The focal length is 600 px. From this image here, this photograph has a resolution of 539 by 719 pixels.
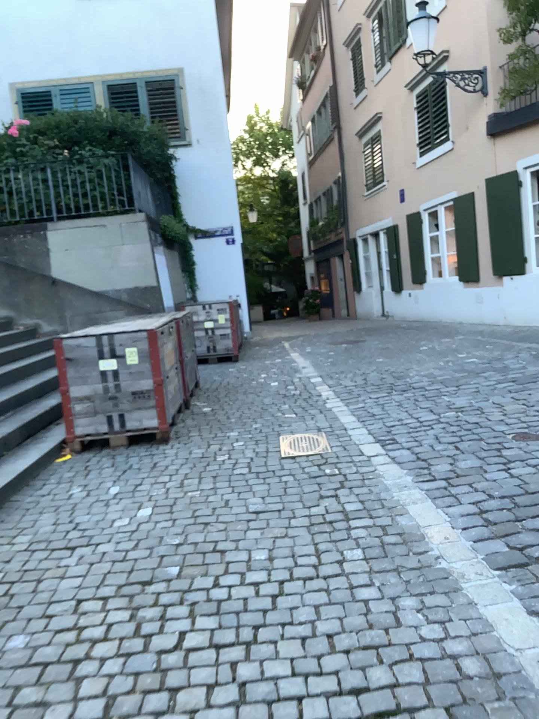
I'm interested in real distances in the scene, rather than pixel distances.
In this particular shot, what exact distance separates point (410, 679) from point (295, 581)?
2.44ft

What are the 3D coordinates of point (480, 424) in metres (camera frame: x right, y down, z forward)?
(1.54, 0.53, 4.38)

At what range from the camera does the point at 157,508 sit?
3.48 metres

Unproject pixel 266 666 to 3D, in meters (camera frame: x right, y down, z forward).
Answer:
(-0.01, 1.05, 2.02)

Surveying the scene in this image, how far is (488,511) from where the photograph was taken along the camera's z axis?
9.70ft

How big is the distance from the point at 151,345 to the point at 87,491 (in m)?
1.38

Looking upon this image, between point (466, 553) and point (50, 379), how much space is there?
11.7 ft

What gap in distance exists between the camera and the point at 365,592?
2.41 metres

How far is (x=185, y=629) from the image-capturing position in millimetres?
2264

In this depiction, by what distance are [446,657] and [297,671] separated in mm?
488

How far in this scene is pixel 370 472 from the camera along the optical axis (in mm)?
3770

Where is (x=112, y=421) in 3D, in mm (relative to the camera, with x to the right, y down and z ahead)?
(-1250, 558, 4832)

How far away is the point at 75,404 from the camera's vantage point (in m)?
4.83

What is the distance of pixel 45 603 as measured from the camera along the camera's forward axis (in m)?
2.54

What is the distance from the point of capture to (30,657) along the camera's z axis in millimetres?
2188

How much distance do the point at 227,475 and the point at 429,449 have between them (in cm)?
135

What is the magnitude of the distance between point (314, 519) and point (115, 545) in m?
1.02

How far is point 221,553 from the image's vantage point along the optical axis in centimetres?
285
